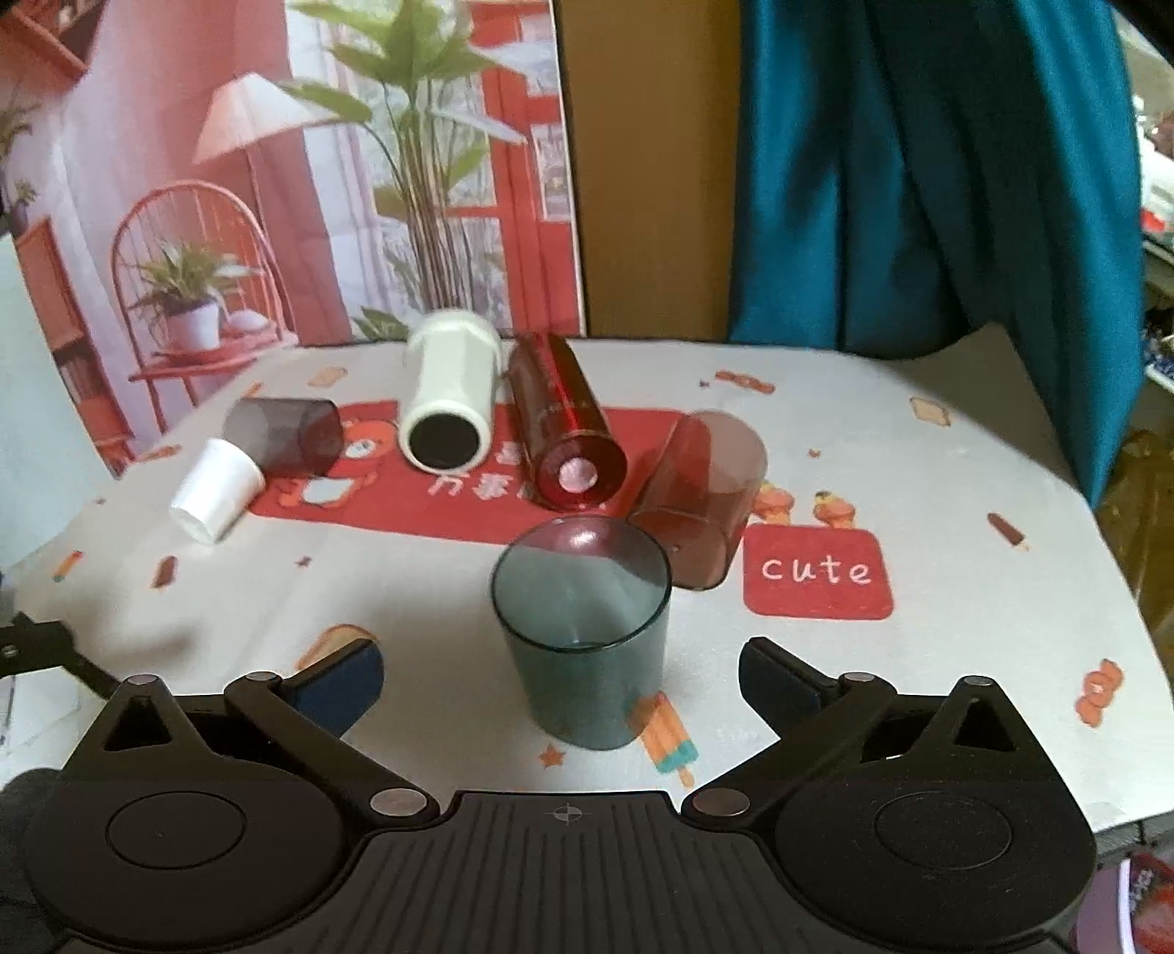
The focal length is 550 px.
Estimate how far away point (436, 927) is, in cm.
3.7
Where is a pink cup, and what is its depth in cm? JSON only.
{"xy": [701, 500], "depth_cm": 28.1}
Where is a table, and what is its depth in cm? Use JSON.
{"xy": [954, 661], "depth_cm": 24.2}
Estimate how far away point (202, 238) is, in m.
0.697
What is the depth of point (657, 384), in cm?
49.9
